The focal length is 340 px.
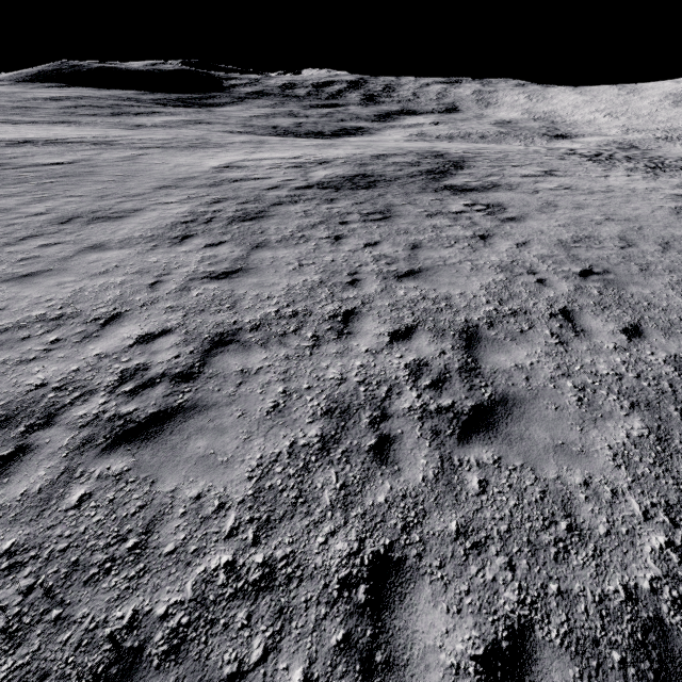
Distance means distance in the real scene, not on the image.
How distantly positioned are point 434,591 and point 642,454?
307 centimetres

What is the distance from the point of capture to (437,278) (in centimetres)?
748

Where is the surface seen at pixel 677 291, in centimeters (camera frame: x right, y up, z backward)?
(718, 106, -729)

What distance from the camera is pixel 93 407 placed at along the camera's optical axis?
4344mm

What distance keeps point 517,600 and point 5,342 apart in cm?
754

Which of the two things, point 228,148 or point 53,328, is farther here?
point 228,148

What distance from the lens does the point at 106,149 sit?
20.8 meters

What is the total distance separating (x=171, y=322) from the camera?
19.4ft

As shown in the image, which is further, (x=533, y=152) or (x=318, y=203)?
(x=533, y=152)

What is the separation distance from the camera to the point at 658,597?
291cm

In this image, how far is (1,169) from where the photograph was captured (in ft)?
50.4

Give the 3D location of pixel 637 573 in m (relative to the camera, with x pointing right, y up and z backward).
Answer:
(2.65, -2.08, -3.04)

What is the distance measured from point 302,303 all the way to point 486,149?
30425 mm

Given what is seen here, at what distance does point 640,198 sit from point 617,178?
515cm

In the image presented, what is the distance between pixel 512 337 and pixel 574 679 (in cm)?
432

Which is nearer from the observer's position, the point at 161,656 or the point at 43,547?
the point at 161,656

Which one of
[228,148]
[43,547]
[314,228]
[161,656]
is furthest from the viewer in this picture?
[228,148]

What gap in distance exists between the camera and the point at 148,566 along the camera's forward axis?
2986 mm

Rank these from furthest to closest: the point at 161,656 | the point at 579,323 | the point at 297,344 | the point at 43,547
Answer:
the point at 579,323 → the point at 297,344 → the point at 43,547 → the point at 161,656

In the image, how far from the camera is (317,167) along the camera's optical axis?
59.2 ft

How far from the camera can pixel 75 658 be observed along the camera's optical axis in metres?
2.52

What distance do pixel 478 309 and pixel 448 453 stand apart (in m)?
3.45

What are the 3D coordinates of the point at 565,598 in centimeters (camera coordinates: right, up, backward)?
(190, -218, -289)
